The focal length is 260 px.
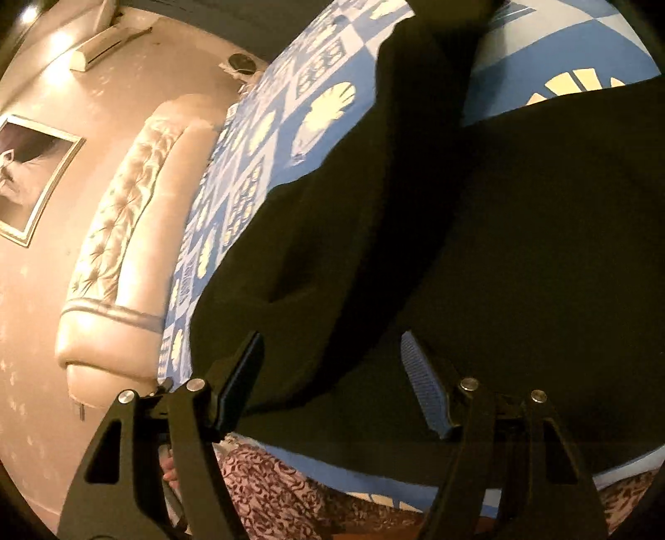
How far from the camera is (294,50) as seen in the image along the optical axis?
71.9 cm

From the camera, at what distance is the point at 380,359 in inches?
5.16

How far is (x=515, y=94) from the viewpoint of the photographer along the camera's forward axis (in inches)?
3.84

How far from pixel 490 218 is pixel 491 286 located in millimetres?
33

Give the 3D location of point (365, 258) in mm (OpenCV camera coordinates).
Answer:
(16, -5, 129)

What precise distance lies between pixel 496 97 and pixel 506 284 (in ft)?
0.387

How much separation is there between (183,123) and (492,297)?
1.839 meters

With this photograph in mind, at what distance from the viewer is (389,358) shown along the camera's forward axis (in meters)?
0.127

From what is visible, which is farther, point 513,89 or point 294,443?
point 294,443

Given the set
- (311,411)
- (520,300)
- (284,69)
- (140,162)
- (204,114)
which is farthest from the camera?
(204,114)

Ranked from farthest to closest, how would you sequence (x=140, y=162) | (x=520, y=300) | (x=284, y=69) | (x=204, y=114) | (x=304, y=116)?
(x=204, y=114)
(x=140, y=162)
(x=284, y=69)
(x=304, y=116)
(x=520, y=300)

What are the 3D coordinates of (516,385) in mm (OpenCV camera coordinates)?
(73, 46, 75)

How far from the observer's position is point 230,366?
0.277ft

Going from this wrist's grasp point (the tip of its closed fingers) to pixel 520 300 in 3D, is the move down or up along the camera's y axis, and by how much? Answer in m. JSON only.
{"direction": "up", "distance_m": 0.023}

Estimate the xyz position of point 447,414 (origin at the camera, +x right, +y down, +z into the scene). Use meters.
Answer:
(0.033, 0.042, 0.061)

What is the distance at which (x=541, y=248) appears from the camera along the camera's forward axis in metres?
0.083

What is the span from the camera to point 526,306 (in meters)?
0.083

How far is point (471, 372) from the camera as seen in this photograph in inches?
3.64

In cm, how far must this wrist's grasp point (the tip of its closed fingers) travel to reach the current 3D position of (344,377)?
3.1

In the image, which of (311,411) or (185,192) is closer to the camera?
(311,411)

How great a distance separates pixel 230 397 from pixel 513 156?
16.4 cm

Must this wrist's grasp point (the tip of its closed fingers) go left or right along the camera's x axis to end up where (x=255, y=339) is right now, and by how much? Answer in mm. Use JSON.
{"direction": "left", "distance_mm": 34}

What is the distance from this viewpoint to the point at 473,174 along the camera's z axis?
11.7 centimetres

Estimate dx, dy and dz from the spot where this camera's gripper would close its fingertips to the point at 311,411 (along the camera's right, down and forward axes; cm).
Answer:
(-1.6, 5.7, 2.0)

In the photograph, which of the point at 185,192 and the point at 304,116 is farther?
the point at 185,192

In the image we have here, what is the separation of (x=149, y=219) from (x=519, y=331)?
1.360 meters

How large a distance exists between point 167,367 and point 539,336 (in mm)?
928
